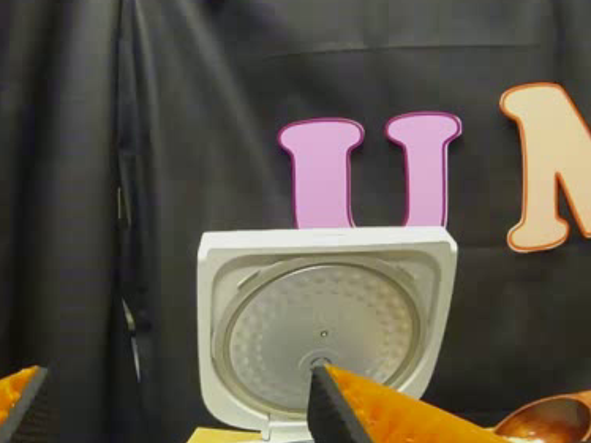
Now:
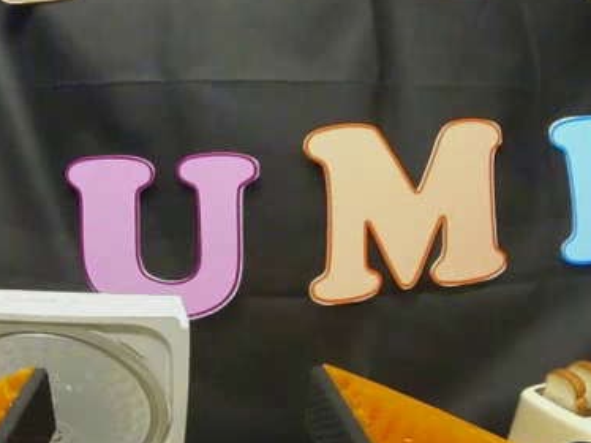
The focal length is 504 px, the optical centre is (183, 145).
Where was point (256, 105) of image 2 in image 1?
[453, 68]
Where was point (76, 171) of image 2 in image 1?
[288, 135]
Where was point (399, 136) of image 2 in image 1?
[580, 94]
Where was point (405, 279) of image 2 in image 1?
[588, 228]
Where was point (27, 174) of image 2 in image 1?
[242, 140]
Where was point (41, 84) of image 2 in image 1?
[249, 56]
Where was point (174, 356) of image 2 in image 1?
[441, 281]
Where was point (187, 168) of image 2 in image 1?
[395, 128]
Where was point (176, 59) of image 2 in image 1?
[379, 29]
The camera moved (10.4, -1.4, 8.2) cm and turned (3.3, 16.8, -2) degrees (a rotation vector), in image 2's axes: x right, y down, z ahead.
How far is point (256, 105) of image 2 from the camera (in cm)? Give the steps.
In image 1: (453, 68)
Lens distortion: too large to triangulate
Depth by eye ~ 71.9 cm
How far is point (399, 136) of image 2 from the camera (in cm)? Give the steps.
In image 1: (580, 94)
Lens distortion: too large to triangulate
Depth by eye ~ 67.0 cm
